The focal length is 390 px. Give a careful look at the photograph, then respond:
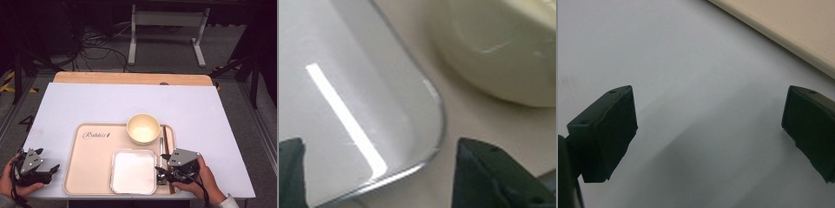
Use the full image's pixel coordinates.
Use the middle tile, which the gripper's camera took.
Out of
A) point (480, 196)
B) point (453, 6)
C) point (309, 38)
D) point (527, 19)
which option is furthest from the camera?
point (309, 38)

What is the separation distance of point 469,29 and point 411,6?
7.1 cm

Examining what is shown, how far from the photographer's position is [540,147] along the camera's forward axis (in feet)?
0.643

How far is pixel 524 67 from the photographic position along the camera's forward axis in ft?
0.543

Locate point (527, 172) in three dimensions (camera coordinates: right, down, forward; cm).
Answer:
(2.3, 1.5, 8.6)

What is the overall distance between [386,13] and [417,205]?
0.363 ft

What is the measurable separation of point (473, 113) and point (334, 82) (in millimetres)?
68

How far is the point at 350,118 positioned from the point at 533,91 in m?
0.078

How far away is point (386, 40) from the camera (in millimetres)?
209

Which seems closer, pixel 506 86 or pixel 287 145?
pixel 287 145

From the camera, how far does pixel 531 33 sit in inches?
5.98

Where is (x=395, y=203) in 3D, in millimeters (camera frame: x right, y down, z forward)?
(-9, 40, 157)

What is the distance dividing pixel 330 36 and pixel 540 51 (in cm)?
9.9

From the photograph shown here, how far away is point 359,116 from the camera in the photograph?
0.578 ft

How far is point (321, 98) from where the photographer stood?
0.176m

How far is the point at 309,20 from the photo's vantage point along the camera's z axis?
201mm

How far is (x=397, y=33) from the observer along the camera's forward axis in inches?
8.36

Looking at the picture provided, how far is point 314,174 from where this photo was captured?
6.03 inches

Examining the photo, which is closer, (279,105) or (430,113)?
(279,105)

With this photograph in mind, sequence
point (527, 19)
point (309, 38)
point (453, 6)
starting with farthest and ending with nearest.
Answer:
point (309, 38) > point (453, 6) > point (527, 19)

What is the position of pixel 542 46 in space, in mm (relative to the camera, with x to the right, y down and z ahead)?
(44, -20, 154)

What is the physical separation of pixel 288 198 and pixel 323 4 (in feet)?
0.509
